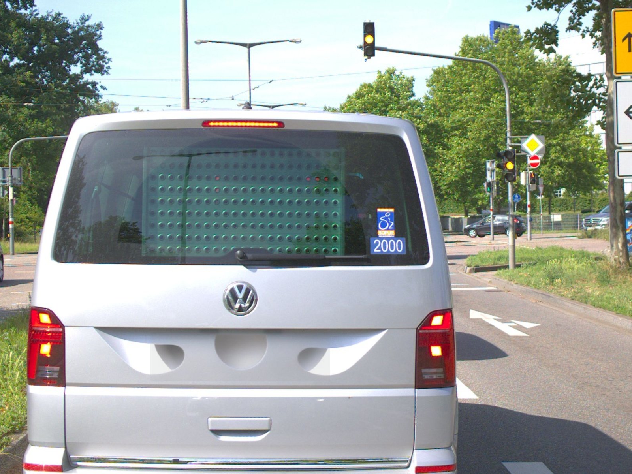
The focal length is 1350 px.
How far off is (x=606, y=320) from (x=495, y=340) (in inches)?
156

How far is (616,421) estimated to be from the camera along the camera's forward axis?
399 inches

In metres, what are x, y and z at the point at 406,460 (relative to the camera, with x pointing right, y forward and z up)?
(0.36, 5.42, -0.89)

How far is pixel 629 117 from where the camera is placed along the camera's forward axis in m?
23.3

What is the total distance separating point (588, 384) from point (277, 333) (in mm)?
7404

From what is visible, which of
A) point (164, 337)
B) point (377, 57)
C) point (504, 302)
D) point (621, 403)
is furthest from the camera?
point (377, 57)

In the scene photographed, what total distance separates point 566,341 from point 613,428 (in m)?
6.88

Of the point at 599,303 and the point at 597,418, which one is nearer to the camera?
the point at 597,418

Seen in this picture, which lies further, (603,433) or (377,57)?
(377,57)

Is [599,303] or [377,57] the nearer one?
[599,303]

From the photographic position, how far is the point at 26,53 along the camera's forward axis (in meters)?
77.8

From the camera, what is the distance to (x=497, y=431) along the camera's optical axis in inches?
376

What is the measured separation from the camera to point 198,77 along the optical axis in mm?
31582

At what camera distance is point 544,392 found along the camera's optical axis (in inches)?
466

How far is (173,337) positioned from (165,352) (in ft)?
0.37

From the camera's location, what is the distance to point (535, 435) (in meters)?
9.31

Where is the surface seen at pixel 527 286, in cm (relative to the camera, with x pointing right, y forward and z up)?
(430, 2752, -99)

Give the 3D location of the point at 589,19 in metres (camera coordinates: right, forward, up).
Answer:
(5.63, 27.90, 4.46)

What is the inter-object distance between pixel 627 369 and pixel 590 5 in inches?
577

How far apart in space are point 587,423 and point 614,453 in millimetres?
1158

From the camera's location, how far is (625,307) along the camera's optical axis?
19.7 metres

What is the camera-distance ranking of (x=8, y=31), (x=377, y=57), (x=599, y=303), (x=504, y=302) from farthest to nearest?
1. (x=8, y=31)
2. (x=377, y=57)
3. (x=504, y=302)
4. (x=599, y=303)

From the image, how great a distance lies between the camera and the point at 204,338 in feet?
17.6
